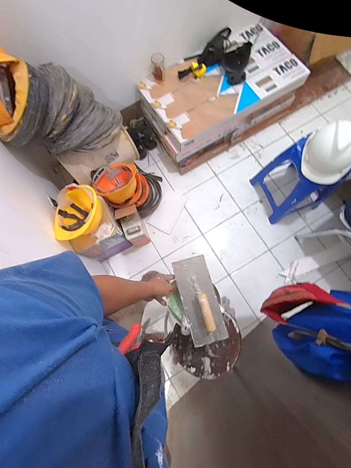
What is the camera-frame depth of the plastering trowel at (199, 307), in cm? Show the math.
Edge pixels: (187, 258), (212, 343)
Real size across the line of sight ≈ 26.7 cm
Size in the image = √((212 − 187)² + (343 − 258)²) = 89 px
Focal length ≈ 220 px
Depth = focal length × real size / size in the image = 220 × 26.7 / 89 = 66.0 cm
